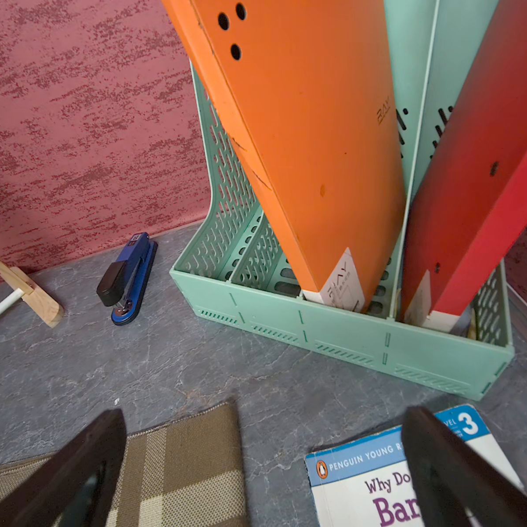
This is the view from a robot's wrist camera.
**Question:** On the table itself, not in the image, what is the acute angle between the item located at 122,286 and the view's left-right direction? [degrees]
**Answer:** 82

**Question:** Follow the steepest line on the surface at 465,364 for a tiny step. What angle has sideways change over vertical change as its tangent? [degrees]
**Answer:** 2

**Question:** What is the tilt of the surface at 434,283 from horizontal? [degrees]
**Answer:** 81

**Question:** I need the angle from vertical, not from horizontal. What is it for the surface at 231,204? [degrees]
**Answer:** 1

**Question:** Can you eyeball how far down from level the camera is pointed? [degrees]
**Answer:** 46

